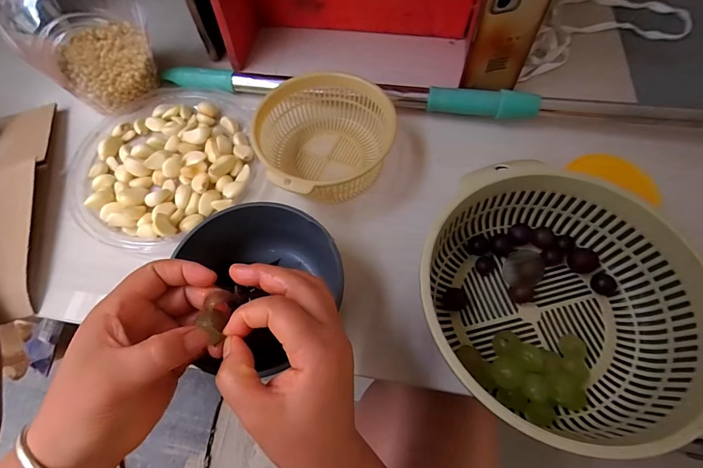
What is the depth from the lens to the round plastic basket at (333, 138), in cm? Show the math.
Edge pixels: (251, 136), (396, 136)
Actual size across the view ≈ 16.2 cm
Apparent size = 396 − 251 = 145 px
Focal length ≈ 370 px
Depth = focal length × actual size / apparent size = 370 × 16.2 / 145 = 41.3 cm
